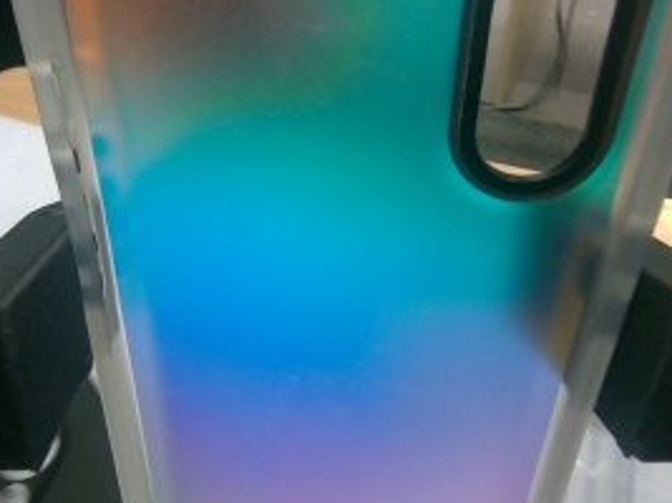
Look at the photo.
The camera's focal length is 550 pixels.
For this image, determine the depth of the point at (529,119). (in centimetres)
Approximately 136.7 centimetres
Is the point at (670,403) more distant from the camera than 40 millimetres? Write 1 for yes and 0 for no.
1
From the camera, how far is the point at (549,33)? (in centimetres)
Approximately 144.6 centimetres
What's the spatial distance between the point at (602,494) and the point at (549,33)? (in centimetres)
Approximately 143.3 centimetres
